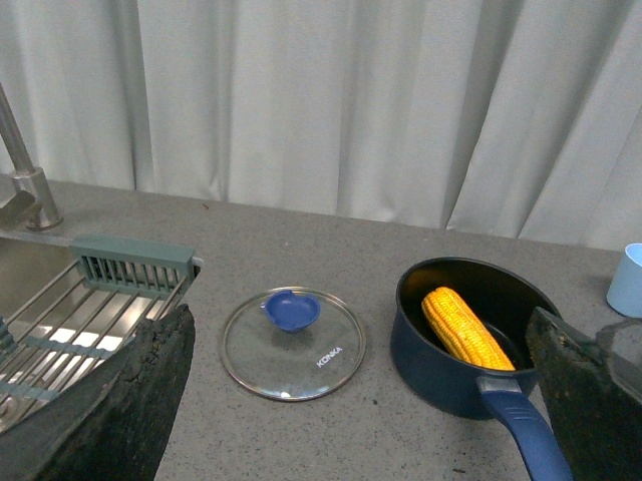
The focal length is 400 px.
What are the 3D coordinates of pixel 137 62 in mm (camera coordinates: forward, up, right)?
(651, 303, -299)

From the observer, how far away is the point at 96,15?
1.974 feet

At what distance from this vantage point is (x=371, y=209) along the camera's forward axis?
0.72 m

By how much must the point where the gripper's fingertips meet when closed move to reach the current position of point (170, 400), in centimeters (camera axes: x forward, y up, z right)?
(-1.6, -1.5, -4.3)

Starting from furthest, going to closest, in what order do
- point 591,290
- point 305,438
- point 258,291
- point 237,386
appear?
point 591,290, point 258,291, point 237,386, point 305,438

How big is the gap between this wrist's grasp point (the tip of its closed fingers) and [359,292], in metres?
0.46

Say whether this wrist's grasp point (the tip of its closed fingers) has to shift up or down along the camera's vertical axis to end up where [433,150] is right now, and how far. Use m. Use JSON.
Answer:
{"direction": "up", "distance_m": 0.170}

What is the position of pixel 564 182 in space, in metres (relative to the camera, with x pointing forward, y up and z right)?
(0.624, 0.101, 0.383)

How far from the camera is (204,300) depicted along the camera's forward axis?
530 millimetres

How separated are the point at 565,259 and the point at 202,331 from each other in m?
0.58

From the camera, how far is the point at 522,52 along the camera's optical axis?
53.4cm

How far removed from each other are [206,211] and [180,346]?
66.0 cm

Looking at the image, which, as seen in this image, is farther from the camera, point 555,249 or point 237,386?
point 555,249

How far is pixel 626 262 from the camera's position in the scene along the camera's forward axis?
1.744 feet

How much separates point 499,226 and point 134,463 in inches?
28.48

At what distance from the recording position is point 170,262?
0.60m

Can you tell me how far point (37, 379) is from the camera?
1.581 feet

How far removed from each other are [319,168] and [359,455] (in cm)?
45.8

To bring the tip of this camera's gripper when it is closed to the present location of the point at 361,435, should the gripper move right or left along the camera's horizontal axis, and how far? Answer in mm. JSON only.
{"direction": "right", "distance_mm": 29}

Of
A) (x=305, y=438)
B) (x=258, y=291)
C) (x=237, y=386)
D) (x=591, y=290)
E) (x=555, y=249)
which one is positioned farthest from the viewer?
(x=555, y=249)

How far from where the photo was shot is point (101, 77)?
0.65m

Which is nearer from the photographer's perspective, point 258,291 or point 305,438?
point 305,438

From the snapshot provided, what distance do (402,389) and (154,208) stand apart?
53.4 centimetres

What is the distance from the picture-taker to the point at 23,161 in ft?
1.92

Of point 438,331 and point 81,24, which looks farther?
point 81,24

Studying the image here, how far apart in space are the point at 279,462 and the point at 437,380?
0.17 metres

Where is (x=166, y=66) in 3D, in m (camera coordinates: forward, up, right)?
(0.617, 0.281, -0.240)
